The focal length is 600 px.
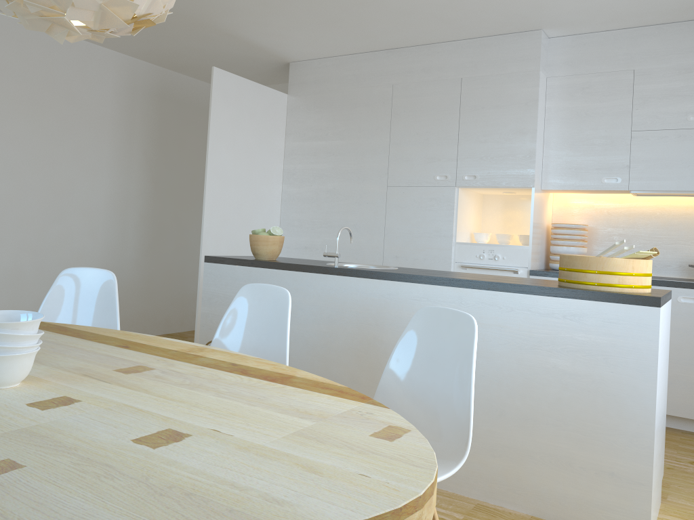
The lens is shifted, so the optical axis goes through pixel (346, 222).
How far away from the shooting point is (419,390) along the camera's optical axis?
1912mm

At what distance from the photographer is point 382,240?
4.97m

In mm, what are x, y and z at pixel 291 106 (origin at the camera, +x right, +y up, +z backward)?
(-510, 1069, -5543)

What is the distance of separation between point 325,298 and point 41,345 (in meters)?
1.51

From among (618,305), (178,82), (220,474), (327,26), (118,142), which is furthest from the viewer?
(178,82)

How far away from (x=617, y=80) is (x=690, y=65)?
0.45 m

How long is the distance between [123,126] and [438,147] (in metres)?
3.00

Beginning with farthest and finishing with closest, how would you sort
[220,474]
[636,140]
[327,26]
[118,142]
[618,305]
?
[118,142] → [327,26] → [636,140] → [618,305] → [220,474]

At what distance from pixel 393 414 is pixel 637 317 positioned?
1435 millimetres

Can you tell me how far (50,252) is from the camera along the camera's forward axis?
16.7 feet

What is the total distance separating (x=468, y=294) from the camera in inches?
105

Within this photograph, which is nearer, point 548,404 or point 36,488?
point 36,488

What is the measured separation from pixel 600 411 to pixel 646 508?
373 millimetres

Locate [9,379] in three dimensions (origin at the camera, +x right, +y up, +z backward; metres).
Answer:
(-0.74, -0.35, -1.32)

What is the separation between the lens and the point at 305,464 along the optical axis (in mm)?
994

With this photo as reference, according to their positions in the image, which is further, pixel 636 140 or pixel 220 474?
pixel 636 140

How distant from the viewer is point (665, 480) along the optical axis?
9.72ft

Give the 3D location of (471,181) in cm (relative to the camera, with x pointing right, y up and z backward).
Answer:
(95, 31, -459)

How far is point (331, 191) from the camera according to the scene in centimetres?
526

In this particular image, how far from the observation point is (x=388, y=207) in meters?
4.95

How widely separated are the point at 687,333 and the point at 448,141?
2.11m

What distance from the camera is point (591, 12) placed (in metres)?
4.01

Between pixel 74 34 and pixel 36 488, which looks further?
pixel 74 34
